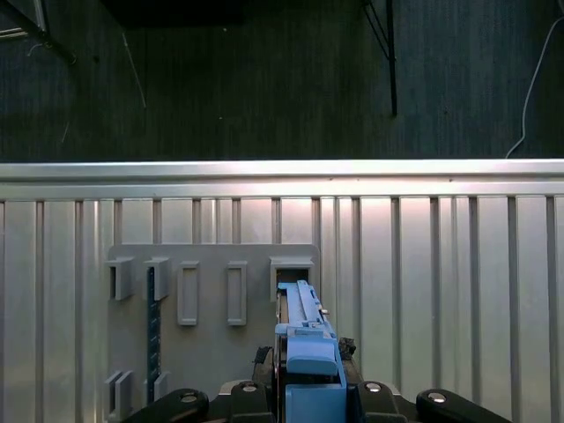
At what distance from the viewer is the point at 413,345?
34.6cm

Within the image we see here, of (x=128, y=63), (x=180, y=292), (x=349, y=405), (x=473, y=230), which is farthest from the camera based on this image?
(x=128, y=63)

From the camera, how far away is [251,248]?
33.9 cm

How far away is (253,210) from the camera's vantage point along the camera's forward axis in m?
0.348

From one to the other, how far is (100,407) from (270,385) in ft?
1.038

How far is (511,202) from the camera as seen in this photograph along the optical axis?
1.160 ft

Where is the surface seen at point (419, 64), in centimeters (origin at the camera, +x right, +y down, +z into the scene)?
(47.5, -52.0, 119.3)

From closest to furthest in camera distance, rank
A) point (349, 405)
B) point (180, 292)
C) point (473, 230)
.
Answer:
point (349, 405), point (180, 292), point (473, 230)

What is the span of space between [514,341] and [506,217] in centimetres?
12.5

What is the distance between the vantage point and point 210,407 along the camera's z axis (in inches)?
4.08

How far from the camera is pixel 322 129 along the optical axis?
3.854 ft

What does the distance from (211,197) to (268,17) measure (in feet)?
3.482

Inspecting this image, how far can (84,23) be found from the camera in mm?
1171

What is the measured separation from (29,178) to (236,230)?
21.5 cm

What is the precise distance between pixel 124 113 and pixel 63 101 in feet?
0.701

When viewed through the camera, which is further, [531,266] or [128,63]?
[128,63]

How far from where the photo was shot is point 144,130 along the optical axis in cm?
116.8

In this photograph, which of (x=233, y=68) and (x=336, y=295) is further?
(x=233, y=68)

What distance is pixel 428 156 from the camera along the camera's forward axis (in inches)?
46.63

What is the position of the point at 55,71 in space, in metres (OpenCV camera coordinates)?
(-0.769, -0.489, 1.172)

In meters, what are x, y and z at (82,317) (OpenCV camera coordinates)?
(-0.199, 0.102, 0.344)

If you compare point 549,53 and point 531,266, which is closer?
point 531,266

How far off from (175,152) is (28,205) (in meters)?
0.853
